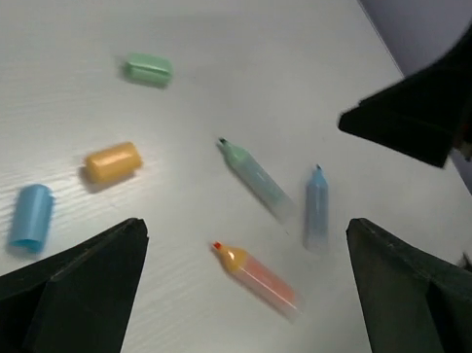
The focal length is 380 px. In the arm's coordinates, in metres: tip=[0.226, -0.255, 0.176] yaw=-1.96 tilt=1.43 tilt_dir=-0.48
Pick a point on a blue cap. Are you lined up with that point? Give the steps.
Blue cap: at (34, 207)
Going straight down, the gripper lands at: (124, 304)
Gap right in the image ≈ -0.073 m
Gap up in the image ≈ 0.050 m
Image right, in the arm's axes = (cos(yaw), sin(yaw)) = (cos(-1.96), sin(-1.96)) = (-0.379, -0.925)
Image up, in the arm's axes = (-sin(yaw), cos(yaw)) = (0.925, -0.379)
Move = gap right * image right + gap up * image up = -0.073 * (-0.379, -0.925) + 0.050 * (0.925, -0.379) = (0.074, 0.049) m
Goal = tip + move = (0.226, -0.255) + (0.074, 0.049) = (0.300, -0.206) m
Distance to move = sqrt(0.074^2 + 0.049^2) = 0.089 m
Lined up (within 0.02 m)? 0.089 >= 0.02, so no
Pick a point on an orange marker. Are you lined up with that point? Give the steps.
Orange marker: at (239, 263)
Going straight down, the gripper lands at: (124, 304)
Gap right in the image ≈ 0.089 m
Gap up in the image ≈ 0.044 m
Image right, in the arm's axes = (cos(yaw), sin(yaw)) = (cos(-1.96), sin(-1.96)) = (-0.379, -0.925)
Image up, in the arm's axes = (-sin(yaw), cos(yaw)) = (0.925, -0.379)
Move = gap right * image right + gap up * image up = 0.089 * (-0.379, -0.925) + 0.044 * (0.925, -0.379) = (0.007, -0.099) m
Goal = tip + move = (0.226, -0.255) + (0.007, -0.099) = (0.233, -0.354) m
Distance to move = sqrt(0.007^2 + (-0.099)^2) = 0.099 m
Lined up (within 0.02 m)? 0.099 >= 0.02, so no
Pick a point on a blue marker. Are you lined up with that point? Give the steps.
Blue marker: at (317, 202)
Going straight down, the gripper lands at: (124, 304)
Gap right in the image ≈ 0.185 m
Gap up in the image ≈ 0.129 m
Image right, in the arm's axes = (cos(yaw), sin(yaw)) = (cos(-1.96), sin(-1.96)) = (-0.379, -0.925)
Image up, in the arm's axes = (-sin(yaw), cos(yaw)) = (0.925, -0.379)
Move = gap right * image right + gap up * image up = 0.185 * (-0.379, -0.925) + 0.129 * (0.925, -0.379) = (0.049, -0.220) m
Goal = tip + move = (0.226, -0.255) + (0.049, -0.220) = (0.275, -0.475) m
Distance to move = sqrt(0.049^2 + (-0.220)^2) = 0.225 m
Lined up (within 0.02 m)? 0.225 >= 0.02, so no
